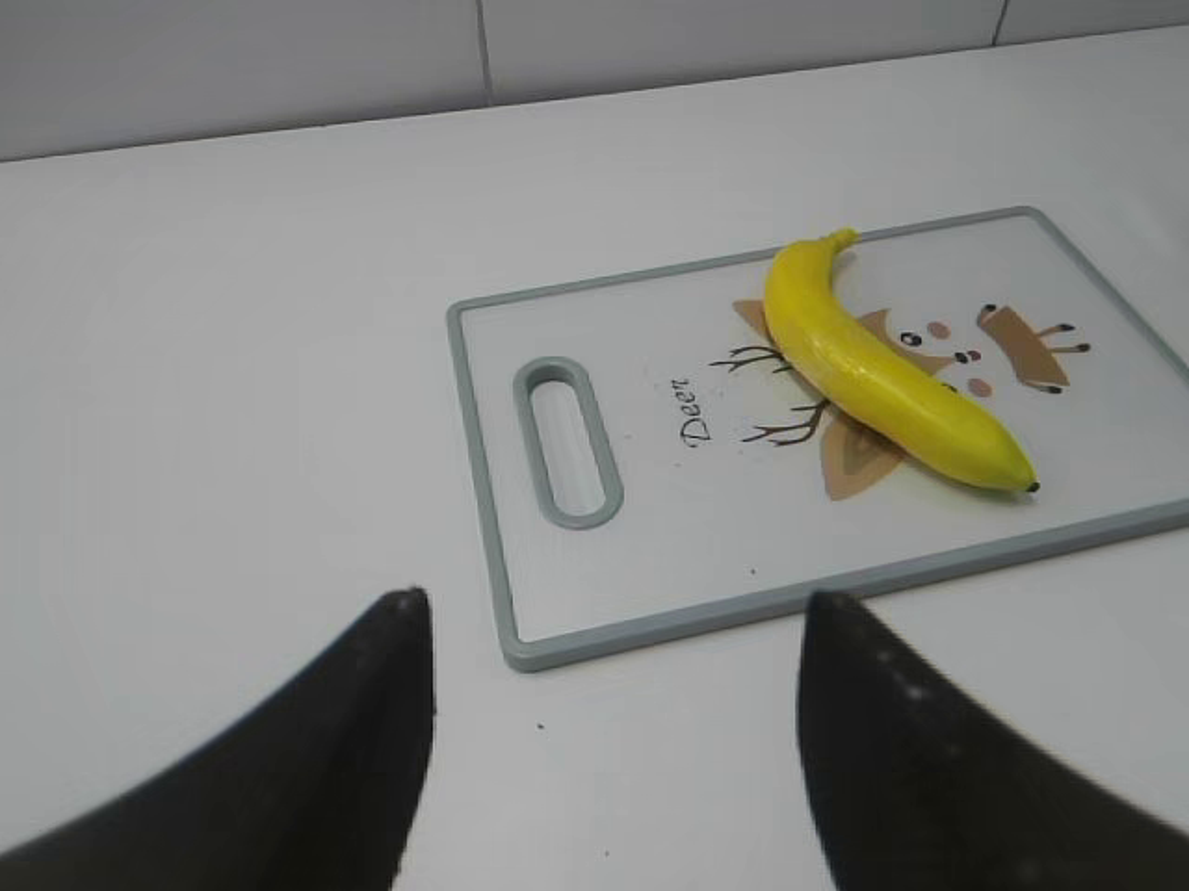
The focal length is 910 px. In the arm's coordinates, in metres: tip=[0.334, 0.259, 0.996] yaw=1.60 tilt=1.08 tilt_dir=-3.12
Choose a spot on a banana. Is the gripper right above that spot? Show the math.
Banana: pixel (887, 368)
Going straight down, the gripper lands: below the image
Offset right in the image ~ 0.134 m
Offset up in the image ~ 0.248 m
Image right, in the arm's axes = (cos(yaw), sin(yaw)) = (cos(1.60), sin(1.60)) = (-0.029, 1.000)
Image up, in the arm's axes = (-sin(yaw), cos(yaw)) = (-1.000, -0.029)
Move = offset right * image right + offset up * image up = 0.134 * (-0.029, 1.000) + 0.248 * (-1.000, -0.029) = (-0.252, 0.127) m
New position = tip + move = (0.334, 0.259) + (-0.252, 0.127) = (0.082, 0.386) m
Distance to move = sqrt((-0.252)**2 + 0.127**2) = 0.282 m
Lined up (within 0.02 m)? 0.282 >= 0.02, so no
